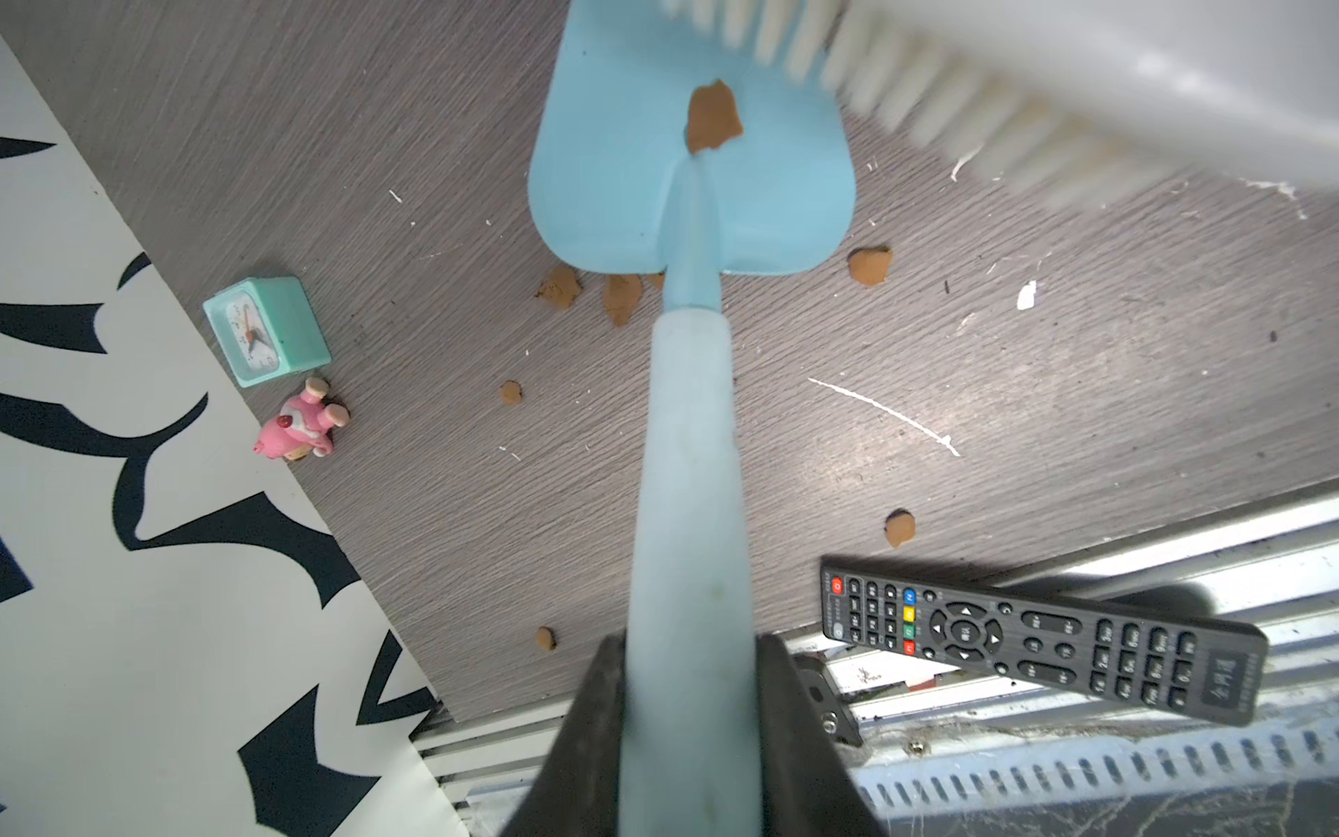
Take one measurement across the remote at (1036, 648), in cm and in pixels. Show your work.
Real size: about 4.1 cm
Endpoints: (1031, 681), (1046, 596)
Size in the image = sqrt((1046 - 1031)^2 + (681 - 596)^2) = 86 px
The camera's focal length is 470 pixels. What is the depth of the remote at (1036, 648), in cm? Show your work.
Distance = focal length * real size / size in the image = 470 * 4.1 / 86 = 22.4 cm
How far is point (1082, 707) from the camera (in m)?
0.233
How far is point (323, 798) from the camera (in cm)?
37.3
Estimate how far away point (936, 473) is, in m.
0.229
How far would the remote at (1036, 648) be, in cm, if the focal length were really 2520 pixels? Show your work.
Distance = focal length * real size / size in the image = 2520 * 4.1 / 86 = 120.1 cm
